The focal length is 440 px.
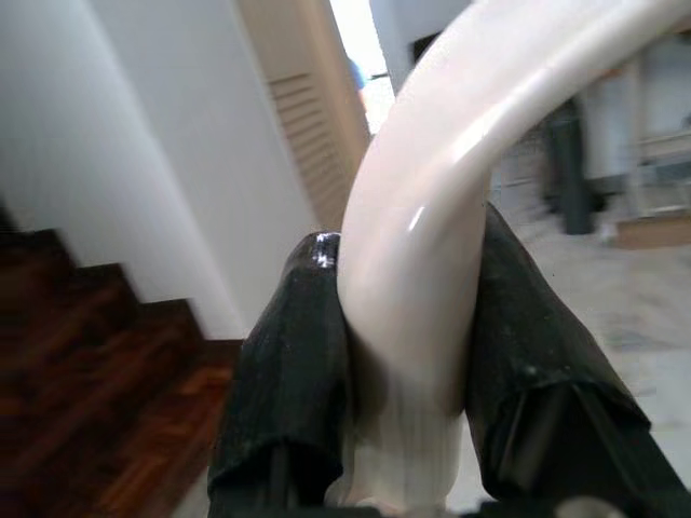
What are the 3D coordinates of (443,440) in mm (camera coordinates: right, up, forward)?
(17, -34, 77)

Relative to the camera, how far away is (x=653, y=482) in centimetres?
6.5

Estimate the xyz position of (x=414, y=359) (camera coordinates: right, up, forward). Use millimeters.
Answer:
(10, -16, 64)

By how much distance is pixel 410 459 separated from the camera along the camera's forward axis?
0.078 metres

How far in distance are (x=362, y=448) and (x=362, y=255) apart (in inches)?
1.40

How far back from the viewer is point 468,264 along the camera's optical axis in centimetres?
5.8

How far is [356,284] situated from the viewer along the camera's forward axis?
60 mm

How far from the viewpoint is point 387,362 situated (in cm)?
6.4

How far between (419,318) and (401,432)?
2.4 cm

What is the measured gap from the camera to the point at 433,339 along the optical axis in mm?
62

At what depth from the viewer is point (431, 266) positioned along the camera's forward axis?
2.21 inches

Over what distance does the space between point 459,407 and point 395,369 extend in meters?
0.017

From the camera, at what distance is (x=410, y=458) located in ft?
0.255

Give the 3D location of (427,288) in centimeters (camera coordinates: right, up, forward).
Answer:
(1.1, -0.5, 5.8)

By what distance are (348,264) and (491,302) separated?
0.021 meters

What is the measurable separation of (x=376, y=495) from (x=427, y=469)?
11 mm

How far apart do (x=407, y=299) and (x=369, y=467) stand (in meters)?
0.036

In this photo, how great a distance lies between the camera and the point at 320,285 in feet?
0.213
